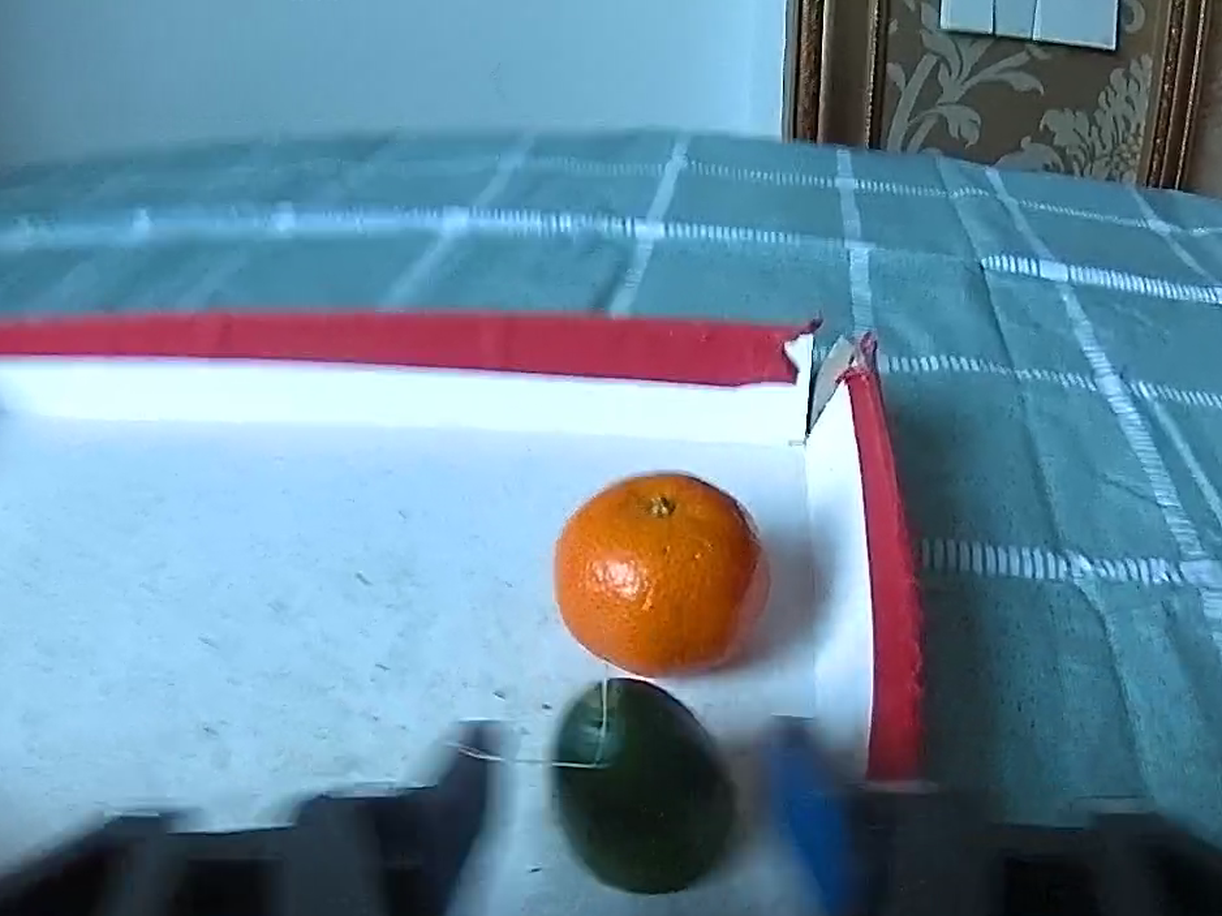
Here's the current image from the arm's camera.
estimated width of the orange at (657,563) = 0.043m
camera-to-tray at (215,568) distance = 0.231m
the dark green fruit at (642,792) depth estimate = 0.151m
depth of the orange at (657,563) = 0.191m
